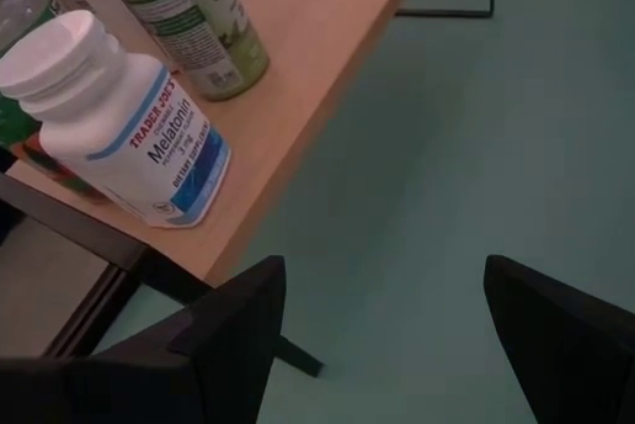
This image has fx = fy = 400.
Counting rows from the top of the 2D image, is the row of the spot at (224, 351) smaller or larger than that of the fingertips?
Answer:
larger
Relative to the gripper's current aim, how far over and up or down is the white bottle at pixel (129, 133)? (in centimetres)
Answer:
8.9 centimeters to the left, then 3.1 centimeters up
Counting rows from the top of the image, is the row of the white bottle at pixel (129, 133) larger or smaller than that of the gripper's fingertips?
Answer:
smaller
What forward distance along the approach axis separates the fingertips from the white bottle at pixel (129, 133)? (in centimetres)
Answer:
4.5 centimeters
